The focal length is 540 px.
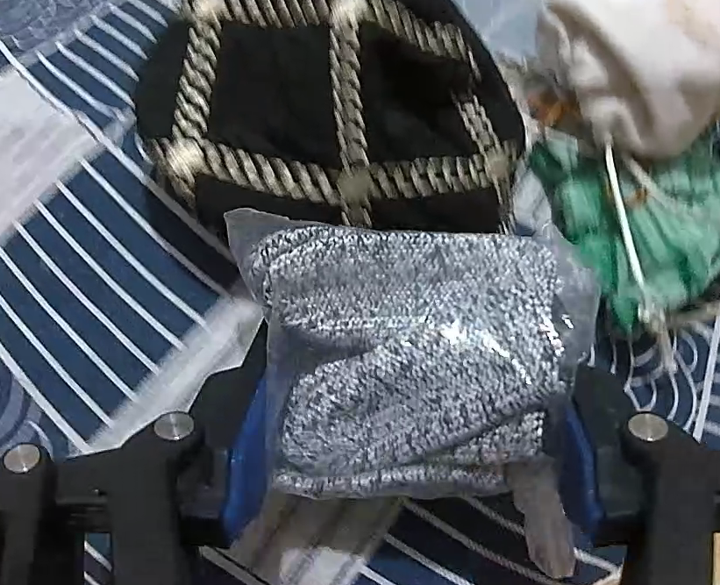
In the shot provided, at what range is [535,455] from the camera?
0.10 meters

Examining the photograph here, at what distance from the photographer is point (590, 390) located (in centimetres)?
9.3

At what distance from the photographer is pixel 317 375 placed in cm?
10.1

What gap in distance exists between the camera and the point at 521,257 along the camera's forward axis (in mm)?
104

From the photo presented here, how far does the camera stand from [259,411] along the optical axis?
0.09 metres

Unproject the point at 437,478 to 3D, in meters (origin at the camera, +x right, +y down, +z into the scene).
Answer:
(0.014, 0.036, 0.099)

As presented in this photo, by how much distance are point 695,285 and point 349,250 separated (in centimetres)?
11.3

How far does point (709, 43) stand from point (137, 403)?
0.20m

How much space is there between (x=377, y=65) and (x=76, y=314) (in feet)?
0.38

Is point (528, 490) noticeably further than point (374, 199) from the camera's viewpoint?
No

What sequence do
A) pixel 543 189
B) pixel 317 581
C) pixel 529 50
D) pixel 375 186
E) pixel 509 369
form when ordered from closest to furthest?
1. pixel 509 369
2. pixel 317 581
3. pixel 375 186
4. pixel 543 189
5. pixel 529 50

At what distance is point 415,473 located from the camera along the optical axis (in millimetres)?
98

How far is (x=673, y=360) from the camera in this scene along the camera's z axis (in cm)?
14.7

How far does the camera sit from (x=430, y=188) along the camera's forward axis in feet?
0.49

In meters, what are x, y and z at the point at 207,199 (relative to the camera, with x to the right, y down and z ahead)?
(-0.042, -0.024, 0.141)

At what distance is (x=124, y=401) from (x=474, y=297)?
101 millimetres

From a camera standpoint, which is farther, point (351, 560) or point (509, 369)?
point (351, 560)

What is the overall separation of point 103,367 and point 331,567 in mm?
82

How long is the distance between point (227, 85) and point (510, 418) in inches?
4.39

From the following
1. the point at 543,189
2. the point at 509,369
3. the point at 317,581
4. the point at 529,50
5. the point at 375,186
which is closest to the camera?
the point at 509,369

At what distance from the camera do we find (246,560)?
0.403 ft

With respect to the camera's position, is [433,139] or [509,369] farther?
[433,139]

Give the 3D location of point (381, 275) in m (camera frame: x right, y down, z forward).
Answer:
(0.004, -0.003, 0.104)
